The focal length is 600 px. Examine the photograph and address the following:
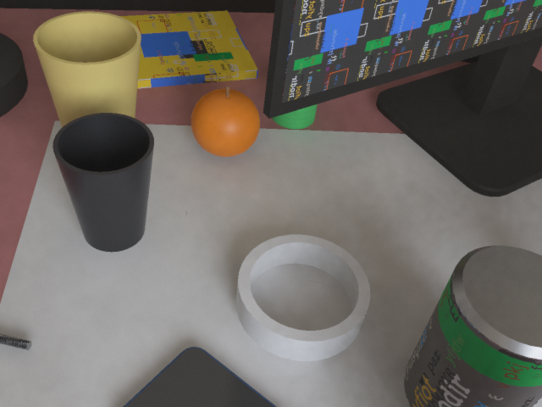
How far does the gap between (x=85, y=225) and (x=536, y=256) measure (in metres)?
0.297

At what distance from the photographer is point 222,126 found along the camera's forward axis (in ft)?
1.641

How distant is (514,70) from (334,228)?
0.259 m

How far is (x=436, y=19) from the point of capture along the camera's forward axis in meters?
0.454

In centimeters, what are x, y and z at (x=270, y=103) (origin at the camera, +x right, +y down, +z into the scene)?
(0.0, -6.9, 41.5)

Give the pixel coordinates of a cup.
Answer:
(93, 79)

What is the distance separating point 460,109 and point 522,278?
0.325 m

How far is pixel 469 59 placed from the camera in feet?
2.304

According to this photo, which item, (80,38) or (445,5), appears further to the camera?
(80,38)

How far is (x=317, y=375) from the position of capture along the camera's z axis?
394 millimetres

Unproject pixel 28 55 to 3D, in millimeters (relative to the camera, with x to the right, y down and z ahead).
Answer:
(-251, -153, 623)

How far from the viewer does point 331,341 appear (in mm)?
389

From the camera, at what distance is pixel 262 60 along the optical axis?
0.662 m

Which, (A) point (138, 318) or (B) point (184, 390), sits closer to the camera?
(B) point (184, 390)

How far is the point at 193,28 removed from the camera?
67.7 cm

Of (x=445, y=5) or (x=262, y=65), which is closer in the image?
(x=445, y=5)

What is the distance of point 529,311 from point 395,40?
22.5 cm

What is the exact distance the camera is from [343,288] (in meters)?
0.447
